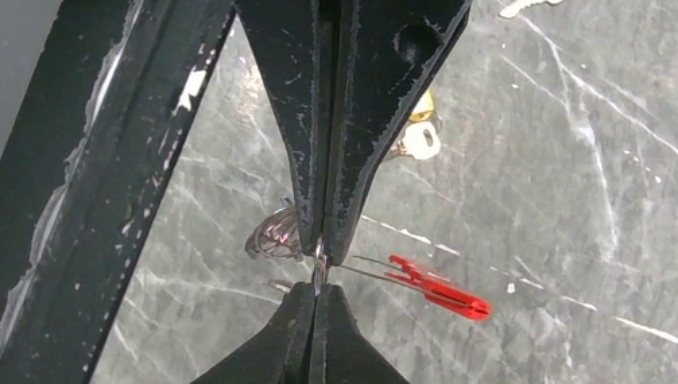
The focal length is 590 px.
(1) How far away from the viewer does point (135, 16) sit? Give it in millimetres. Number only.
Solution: 427
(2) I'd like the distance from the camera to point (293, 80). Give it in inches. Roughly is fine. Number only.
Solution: 5
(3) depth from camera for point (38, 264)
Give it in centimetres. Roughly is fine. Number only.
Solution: 42
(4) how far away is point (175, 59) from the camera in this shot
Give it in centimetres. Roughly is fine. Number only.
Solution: 43
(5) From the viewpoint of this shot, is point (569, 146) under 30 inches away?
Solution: Yep.
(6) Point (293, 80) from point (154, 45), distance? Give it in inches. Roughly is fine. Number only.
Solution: 14
